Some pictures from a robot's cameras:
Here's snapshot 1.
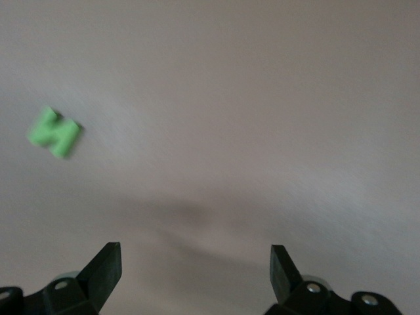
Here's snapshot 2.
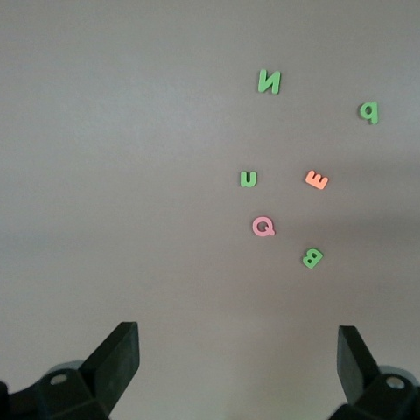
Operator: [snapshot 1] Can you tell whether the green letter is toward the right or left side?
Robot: Left
